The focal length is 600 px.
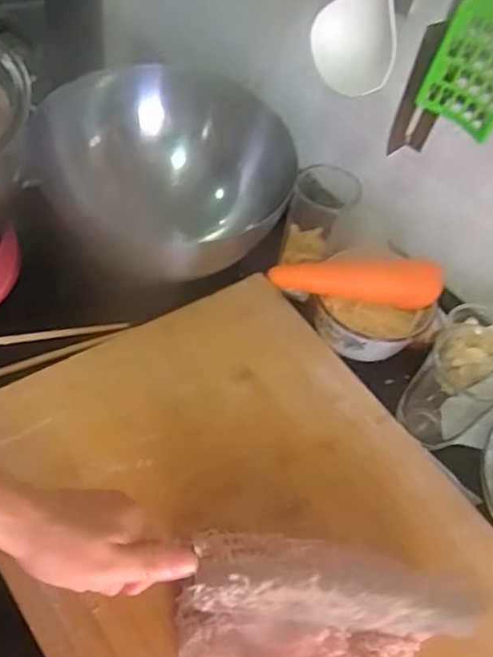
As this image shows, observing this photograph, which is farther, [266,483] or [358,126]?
[358,126]

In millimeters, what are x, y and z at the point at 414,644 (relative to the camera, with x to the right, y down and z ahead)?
(130, 244, 440)

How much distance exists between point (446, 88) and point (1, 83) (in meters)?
0.373

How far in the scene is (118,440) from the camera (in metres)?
0.551

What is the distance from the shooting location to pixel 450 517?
0.548 m

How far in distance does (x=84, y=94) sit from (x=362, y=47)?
289 millimetres

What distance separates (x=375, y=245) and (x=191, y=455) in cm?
30.1

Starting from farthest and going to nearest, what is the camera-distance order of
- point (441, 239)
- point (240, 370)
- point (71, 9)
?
point (71, 9) > point (441, 239) > point (240, 370)

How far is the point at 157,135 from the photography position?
70.8 cm

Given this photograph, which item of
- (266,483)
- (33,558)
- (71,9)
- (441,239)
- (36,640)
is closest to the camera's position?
(33,558)

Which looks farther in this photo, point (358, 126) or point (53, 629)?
point (358, 126)

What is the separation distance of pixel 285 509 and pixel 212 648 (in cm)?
14.5

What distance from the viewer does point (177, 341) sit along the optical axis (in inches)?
24.75

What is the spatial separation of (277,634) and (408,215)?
47.4 cm

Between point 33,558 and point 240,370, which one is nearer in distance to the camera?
point 33,558

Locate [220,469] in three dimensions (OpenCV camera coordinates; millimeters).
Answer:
(-25, 132, 544)

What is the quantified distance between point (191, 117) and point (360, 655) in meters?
0.554

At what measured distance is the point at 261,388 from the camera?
2.002 ft

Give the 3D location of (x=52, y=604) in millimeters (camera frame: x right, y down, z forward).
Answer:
(-157, 223, 444)

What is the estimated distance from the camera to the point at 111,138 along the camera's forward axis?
698 millimetres

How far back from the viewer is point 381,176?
2.370 feet

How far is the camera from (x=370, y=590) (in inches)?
13.82

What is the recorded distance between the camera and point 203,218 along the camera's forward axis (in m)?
0.728
